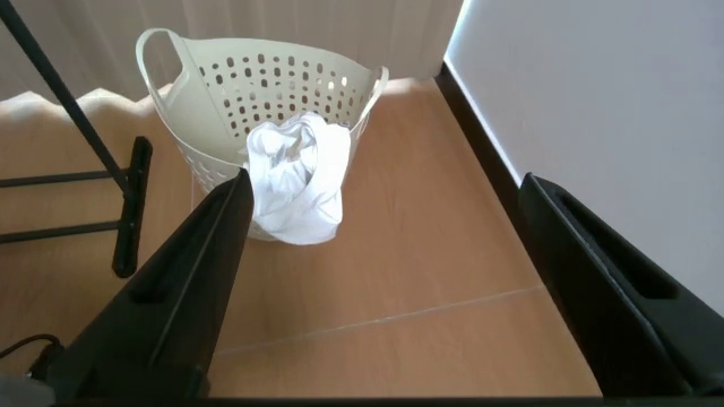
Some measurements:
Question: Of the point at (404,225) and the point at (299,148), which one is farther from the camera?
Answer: The point at (404,225).

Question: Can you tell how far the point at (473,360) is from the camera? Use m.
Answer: 0.797 metres.

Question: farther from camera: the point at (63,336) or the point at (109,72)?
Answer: The point at (109,72).

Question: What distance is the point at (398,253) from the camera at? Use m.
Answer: 0.925 metres.

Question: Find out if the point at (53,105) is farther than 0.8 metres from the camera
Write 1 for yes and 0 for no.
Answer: 1

